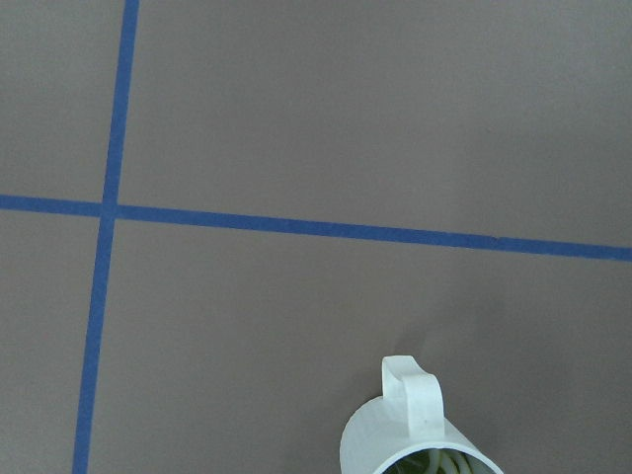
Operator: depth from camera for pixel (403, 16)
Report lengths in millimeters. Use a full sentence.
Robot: The camera sees pixel (403, 16) at a depth of 328 mm.
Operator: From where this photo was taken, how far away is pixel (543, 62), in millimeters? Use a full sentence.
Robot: Pixel (543, 62) has a depth from the camera of 329 mm.
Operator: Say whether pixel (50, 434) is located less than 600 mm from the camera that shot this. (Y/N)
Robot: Y
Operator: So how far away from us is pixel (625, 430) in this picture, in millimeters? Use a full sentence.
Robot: In this image, the depth of pixel (625, 430) is roughly 315 mm.
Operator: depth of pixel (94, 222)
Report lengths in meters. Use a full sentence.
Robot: Pixel (94, 222) has a depth from the camera of 0.310 m.
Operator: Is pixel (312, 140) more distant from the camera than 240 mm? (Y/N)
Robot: Y
